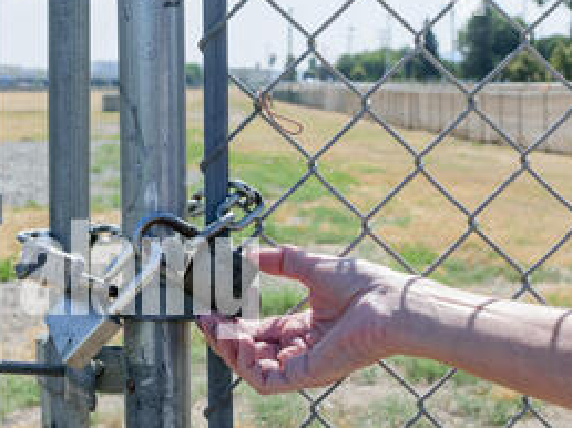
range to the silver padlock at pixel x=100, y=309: 109.1 centimetres
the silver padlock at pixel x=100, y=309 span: 9.7 centimetres
